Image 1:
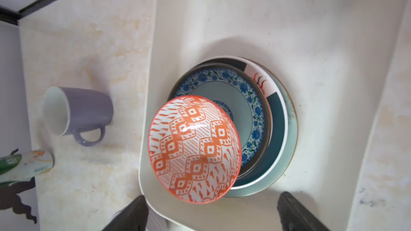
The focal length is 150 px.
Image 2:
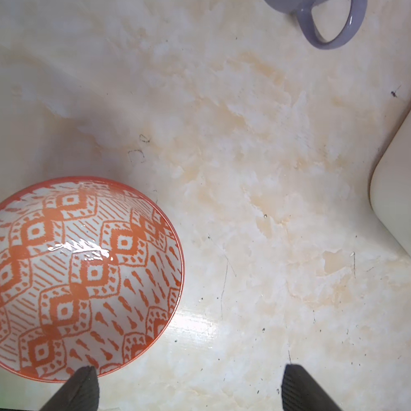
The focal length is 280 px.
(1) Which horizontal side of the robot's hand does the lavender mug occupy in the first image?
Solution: left
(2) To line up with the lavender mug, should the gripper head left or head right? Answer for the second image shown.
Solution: right
